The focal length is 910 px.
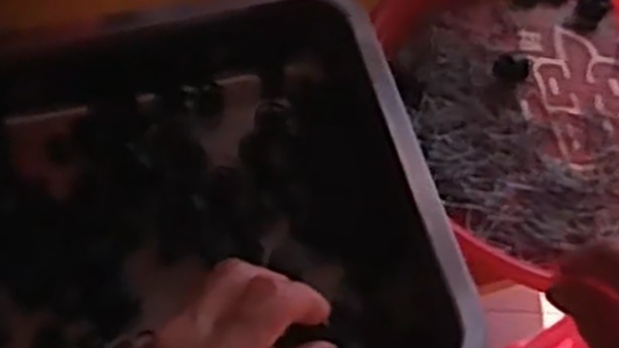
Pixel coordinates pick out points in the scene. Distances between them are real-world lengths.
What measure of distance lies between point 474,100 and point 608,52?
3.50 inches

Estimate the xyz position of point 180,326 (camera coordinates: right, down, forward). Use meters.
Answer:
(-0.048, 0.056, 0.335)

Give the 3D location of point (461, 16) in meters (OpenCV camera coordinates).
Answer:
(0.087, -0.091, 0.546)

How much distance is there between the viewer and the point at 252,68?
516 millimetres

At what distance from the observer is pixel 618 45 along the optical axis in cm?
55.2

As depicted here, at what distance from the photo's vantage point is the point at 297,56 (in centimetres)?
51.0

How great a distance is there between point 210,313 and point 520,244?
0.646 ft

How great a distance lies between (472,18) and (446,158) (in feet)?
0.336

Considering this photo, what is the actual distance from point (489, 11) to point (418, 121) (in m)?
0.092

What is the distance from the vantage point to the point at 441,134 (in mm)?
499

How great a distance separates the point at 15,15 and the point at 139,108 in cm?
8.7

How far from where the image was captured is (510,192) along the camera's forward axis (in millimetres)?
489

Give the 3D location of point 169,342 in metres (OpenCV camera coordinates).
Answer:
(-0.051, 0.061, 0.326)

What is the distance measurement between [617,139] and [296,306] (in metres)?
0.248

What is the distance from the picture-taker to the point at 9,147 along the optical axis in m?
0.474

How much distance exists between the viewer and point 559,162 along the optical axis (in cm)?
50.2

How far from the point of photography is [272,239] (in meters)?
0.463

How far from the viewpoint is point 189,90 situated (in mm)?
502
